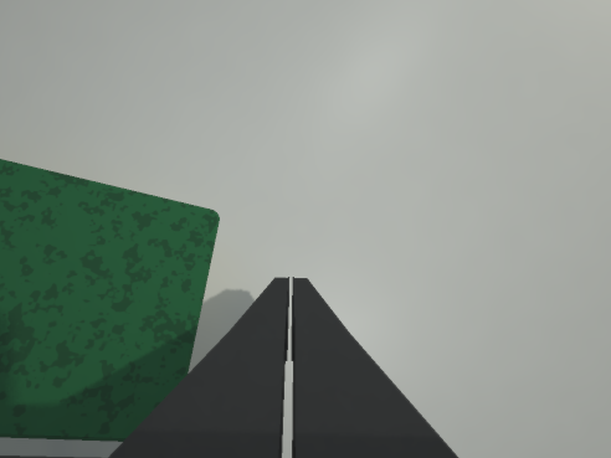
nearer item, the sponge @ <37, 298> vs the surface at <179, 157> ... The sponge @ <37, 298>
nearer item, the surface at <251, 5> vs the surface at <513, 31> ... The surface at <251, 5>
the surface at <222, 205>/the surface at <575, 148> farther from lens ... The surface at <575, 148>
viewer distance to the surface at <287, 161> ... 6 in
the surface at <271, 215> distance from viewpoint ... 6 in
